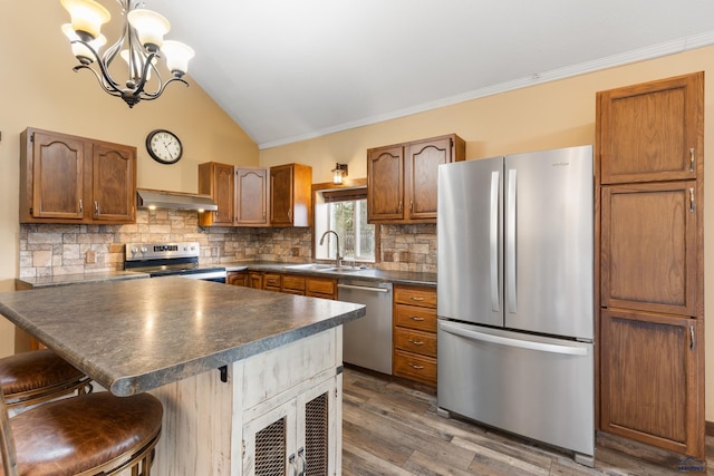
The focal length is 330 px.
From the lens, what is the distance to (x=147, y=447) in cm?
111

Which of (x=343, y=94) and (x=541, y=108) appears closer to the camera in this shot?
(x=541, y=108)

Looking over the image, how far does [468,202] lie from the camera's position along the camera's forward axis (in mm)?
2420

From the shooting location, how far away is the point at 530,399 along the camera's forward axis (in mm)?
2154

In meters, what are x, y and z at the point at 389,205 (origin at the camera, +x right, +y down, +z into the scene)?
(0.34, -0.33, 3.42)

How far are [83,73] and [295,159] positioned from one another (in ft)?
8.06

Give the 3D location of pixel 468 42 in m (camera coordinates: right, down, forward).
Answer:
(0.97, -1.71, 2.90)

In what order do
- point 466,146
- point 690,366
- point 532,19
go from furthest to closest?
point 466,146 → point 532,19 → point 690,366

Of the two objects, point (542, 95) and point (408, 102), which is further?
point (408, 102)

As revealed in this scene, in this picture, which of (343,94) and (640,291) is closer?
(640,291)

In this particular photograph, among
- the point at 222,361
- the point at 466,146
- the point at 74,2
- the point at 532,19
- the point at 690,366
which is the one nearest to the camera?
the point at 222,361

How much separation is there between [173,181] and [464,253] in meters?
3.66

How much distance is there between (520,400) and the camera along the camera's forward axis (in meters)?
2.19

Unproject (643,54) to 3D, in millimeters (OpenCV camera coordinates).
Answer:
(2193, -1411, 2537)

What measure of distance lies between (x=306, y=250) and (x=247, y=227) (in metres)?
1.11

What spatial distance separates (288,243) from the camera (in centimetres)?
490

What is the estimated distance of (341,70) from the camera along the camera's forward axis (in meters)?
3.58

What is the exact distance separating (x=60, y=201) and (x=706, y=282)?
527 cm

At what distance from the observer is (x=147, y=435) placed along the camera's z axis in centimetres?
109

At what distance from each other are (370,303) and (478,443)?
140 centimetres

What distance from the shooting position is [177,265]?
403cm

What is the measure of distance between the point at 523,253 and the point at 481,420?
3.97ft

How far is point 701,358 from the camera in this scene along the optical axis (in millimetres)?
1903
